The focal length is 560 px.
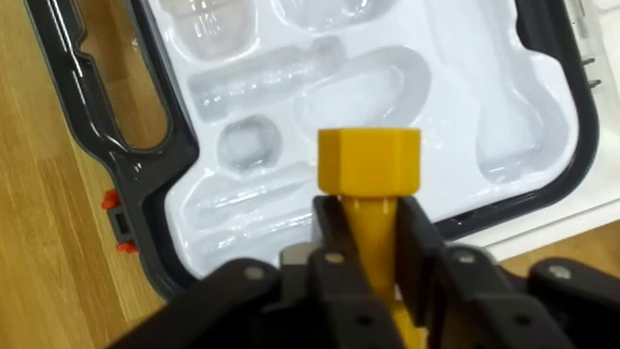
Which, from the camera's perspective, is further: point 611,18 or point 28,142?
point 28,142

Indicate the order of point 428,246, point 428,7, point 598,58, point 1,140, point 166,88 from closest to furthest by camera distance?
1. point 428,246
2. point 166,88
3. point 428,7
4. point 598,58
5. point 1,140

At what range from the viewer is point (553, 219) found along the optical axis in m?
0.33

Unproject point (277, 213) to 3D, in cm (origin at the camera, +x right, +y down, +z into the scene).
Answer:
(-1.6, 1.9, 27.2)

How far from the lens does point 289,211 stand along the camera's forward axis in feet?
0.90

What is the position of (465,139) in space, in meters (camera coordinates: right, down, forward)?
(0.073, -0.016, 0.272)

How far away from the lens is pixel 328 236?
5.61 inches

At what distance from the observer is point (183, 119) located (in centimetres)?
25.0

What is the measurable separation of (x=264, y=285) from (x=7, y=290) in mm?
345

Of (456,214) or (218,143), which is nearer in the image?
(218,143)

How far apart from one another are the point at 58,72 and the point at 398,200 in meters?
0.16

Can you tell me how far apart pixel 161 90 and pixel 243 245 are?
3.24 inches

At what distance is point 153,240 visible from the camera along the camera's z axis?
256 mm

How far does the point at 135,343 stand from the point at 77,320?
0.34 metres

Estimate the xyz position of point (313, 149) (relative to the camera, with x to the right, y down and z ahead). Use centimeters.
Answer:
(0.1, -1.2, 27.0)

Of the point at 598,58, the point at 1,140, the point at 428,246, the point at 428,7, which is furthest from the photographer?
the point at 1,140

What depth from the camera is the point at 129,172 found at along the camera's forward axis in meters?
0.25

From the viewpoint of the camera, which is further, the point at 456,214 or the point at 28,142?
the point at 28,142

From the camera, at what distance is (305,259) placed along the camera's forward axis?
13.7cm

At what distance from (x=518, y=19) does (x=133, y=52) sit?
0.836 ft

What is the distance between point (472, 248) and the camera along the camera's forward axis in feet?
0.44

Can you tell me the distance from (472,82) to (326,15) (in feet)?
0.25

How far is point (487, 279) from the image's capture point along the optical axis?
0.402ft
